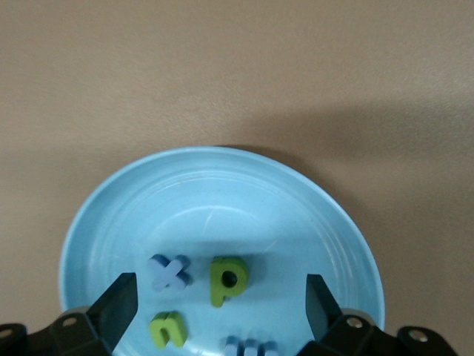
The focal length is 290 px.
fingertips to the small green letter at (229, 271)	4 millimetres right, 2 millimetres up and 22 millimetres forward.
fingertips to the blue plate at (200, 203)	15 millimetres left, 46 millimetres up and 25 millimetres forward.
